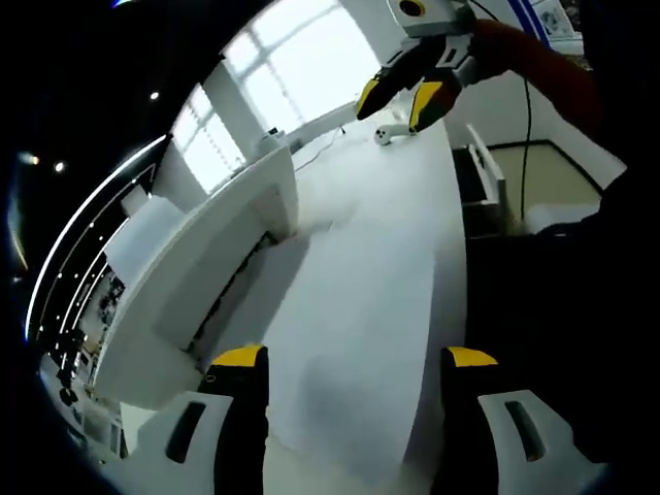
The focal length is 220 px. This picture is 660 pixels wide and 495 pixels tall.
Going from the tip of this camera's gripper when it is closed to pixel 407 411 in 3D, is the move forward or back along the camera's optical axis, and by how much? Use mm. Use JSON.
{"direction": "back", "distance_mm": 37}

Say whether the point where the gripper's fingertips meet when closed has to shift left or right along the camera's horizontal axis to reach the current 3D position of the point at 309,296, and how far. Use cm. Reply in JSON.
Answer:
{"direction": "left", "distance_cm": 3.4}

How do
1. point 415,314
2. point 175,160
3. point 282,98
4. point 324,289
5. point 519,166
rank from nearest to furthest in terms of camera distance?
point 415,314 < point 324,289 < point 519,166 < point 282,98 < point 175,160

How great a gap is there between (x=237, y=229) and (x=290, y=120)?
268.2 centimetres

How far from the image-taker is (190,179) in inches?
142.51

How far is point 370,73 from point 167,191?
5708mm

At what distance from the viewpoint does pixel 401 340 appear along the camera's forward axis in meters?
0.121

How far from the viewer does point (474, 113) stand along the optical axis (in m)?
1.654

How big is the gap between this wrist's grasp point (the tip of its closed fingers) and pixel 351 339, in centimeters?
1.8

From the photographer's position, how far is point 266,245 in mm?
373

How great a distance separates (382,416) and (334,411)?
1.19 inches

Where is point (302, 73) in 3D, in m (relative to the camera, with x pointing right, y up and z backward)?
(-0.543, 2.020, -1.853)

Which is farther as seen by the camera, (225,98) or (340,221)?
(225,98)

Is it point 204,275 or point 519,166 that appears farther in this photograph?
point 519,166

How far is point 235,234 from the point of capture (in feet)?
0.954

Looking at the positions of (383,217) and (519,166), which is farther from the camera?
(519,166)

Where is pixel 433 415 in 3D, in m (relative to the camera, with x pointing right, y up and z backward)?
(0.055, -0.110, -0.105)

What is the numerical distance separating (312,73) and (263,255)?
2.516 m

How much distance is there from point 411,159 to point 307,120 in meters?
2.429

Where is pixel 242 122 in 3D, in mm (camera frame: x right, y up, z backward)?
(-1542, 1834, -2466)

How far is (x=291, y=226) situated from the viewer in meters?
0.373

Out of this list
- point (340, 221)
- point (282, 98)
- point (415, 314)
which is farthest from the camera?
point (282, 98)

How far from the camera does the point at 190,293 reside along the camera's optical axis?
21.7cm

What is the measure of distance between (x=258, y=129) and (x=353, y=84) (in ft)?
4.855

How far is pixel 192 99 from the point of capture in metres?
2.262

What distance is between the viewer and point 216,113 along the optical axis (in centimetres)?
242.9

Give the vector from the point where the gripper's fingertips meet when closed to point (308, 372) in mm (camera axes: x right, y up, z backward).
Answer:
(-26, -36, -9)
